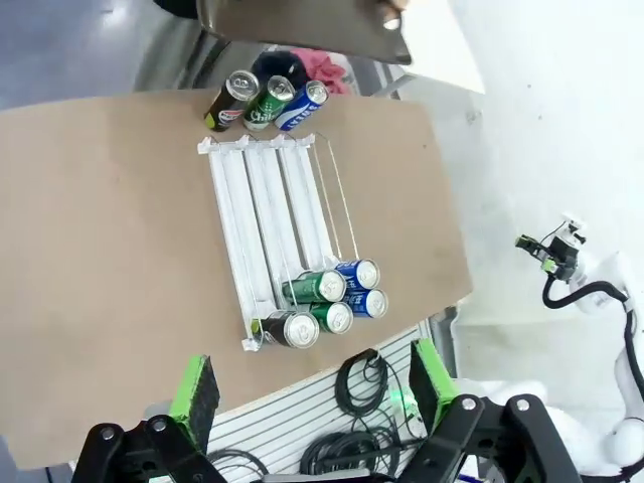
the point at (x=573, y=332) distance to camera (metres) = 1.56
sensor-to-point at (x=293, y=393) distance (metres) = 0.81
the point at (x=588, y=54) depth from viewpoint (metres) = 1.26
